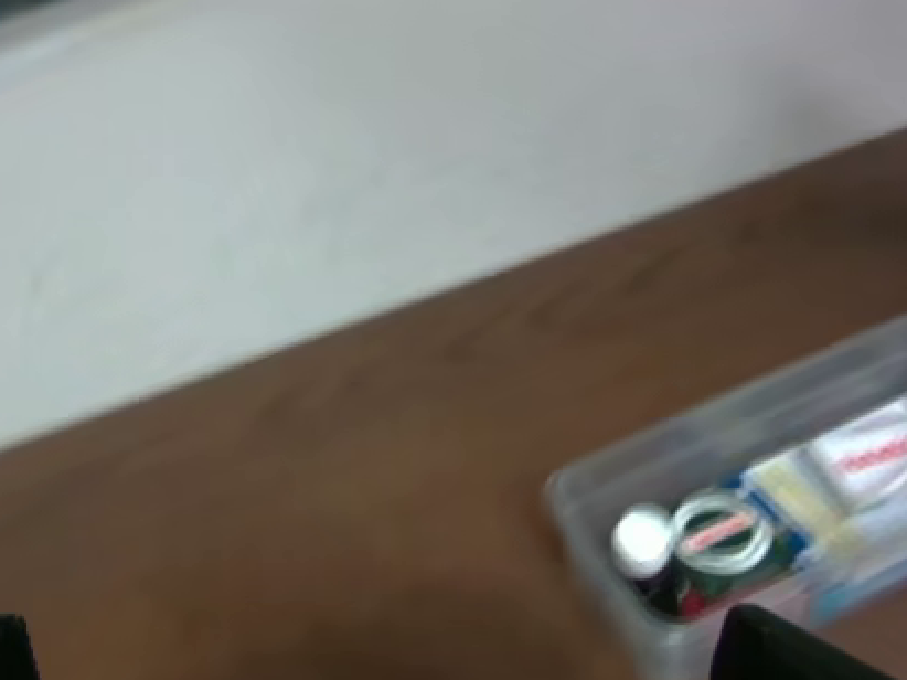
1. How far ahead of your fingertips is the white cap seen at [643, 537], counting only the way the gripper faces? Roughly is fine.
10 in
2. left or right to line up w/ the white cap seen at [643, 537]?
right
